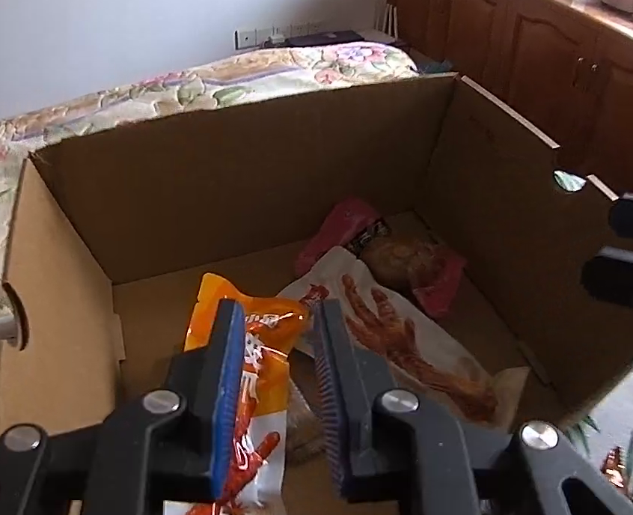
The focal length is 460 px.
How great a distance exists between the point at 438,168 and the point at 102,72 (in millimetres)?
1763

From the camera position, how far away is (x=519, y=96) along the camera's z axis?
57.83 inches

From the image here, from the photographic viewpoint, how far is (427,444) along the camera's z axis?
0.237 ft

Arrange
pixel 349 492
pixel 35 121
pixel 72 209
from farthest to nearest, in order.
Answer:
pixel 35 121, pixel 72 209, pixel 349 492

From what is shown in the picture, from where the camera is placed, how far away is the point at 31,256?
191 mm

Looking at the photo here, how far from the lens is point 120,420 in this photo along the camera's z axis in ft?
0.243

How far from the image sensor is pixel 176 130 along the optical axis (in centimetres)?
25.6

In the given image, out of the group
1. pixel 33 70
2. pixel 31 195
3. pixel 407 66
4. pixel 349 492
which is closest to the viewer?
pixel 349 492

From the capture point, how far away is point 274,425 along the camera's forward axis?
23.2 centimetres

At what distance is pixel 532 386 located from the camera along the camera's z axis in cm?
27.2

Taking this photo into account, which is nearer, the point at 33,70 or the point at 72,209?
the point at 72,209

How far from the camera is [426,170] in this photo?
1.180 ft

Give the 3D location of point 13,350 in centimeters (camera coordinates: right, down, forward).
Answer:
(-11.6, 4.0, 14.8)

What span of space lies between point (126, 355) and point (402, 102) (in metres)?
0.253

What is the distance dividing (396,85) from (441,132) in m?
0.062

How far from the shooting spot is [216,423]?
7.9 centimetres

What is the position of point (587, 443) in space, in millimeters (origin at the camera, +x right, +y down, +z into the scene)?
(175, 125, 242)

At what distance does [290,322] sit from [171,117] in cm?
13.8

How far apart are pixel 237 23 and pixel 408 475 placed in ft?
6.600

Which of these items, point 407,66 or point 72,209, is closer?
point 72,209

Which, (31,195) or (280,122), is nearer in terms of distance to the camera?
(31,195)

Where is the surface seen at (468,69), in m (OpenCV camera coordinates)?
(0.621, -0.732, 1.664)

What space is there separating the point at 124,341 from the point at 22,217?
120mm
